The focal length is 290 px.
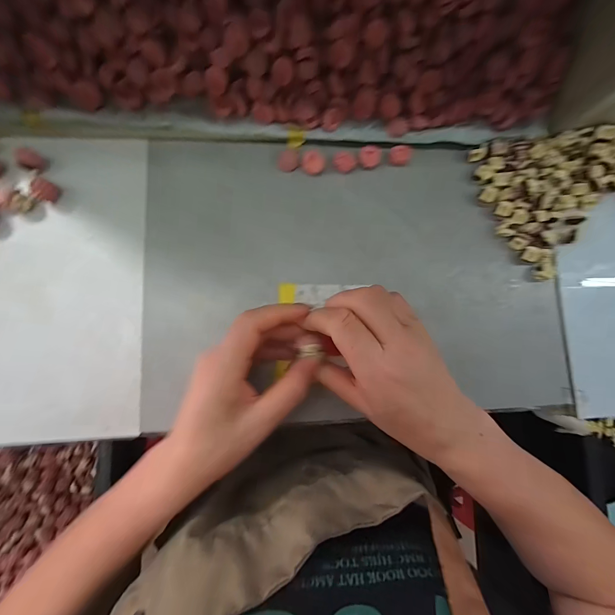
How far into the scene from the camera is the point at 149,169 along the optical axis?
26.4 centimetres

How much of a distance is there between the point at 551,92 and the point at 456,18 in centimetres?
11.1

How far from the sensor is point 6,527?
0.46m

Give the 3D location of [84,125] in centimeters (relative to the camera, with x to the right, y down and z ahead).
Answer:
(-19.9, -16.3, 25.2)

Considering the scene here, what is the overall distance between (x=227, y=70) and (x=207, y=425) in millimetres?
284

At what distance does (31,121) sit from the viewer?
247 millimetres

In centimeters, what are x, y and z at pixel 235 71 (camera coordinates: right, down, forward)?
(-6.2, -20.4, 24.3)

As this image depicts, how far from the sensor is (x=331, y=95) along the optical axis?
0.26 meters

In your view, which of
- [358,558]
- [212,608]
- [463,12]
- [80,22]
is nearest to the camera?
[212,608]

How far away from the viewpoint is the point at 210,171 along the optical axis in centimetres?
26.6

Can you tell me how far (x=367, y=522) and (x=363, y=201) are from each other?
0.27m

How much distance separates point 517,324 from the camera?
29.6cm

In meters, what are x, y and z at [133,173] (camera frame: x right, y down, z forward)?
(-0.161, -0.124, 0.262)

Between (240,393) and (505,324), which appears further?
(505,324)

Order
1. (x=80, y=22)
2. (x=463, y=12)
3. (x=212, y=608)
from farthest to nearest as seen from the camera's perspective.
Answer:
1. (x=463, y=12)
2. (x=80, y=22)
3. (x=212, y=608)

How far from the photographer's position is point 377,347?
0.18m

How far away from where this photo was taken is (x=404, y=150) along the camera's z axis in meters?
0.28

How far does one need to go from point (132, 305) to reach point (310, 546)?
229mm

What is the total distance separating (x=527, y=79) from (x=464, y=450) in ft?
1.09

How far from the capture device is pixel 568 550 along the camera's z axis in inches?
7.79

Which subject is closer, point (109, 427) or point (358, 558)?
point (358, 558)

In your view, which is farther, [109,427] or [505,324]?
[505,324]

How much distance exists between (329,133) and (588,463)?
0.51 meters
